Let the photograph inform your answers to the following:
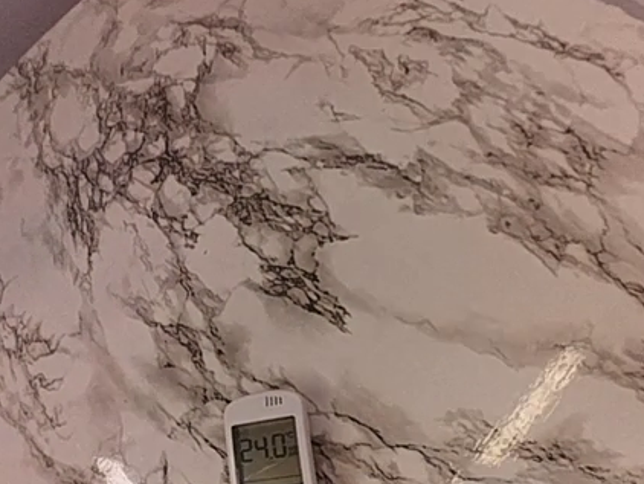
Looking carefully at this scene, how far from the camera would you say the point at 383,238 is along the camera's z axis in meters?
0.31

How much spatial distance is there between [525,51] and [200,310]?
28.5cm

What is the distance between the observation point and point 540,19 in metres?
0.35

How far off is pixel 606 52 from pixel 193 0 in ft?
1.26

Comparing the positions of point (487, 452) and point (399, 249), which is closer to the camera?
point (487, 452)

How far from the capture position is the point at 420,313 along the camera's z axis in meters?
0.28

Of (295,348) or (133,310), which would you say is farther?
(133,310)

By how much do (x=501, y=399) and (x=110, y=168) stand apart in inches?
13.26

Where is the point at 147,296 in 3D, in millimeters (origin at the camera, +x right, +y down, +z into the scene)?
(-117, 35, 338)

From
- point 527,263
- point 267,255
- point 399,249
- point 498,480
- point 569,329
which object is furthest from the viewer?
point 267,255

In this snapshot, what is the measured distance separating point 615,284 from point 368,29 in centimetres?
26.5

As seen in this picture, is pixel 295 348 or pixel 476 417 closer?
pixel 476 417

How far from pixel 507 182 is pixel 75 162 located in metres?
0.35

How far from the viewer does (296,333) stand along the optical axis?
0.973 feet

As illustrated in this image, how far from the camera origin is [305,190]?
1.109 ft

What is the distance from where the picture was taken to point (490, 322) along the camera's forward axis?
267 mm

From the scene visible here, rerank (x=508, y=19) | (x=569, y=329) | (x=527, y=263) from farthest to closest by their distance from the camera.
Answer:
(x=508, y=19)
(x=527, y=263)
(x=569, y=329)

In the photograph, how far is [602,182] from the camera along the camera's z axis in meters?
0.28

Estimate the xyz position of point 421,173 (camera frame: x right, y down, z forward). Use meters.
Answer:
(0.061, -0.043, 0.319)

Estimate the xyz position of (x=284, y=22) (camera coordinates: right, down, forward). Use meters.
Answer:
(-0.034, -0.187, 0.423)

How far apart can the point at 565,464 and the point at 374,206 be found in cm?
18.3

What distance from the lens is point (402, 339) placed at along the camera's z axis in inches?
10.91

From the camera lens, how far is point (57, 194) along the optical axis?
1.358 feet
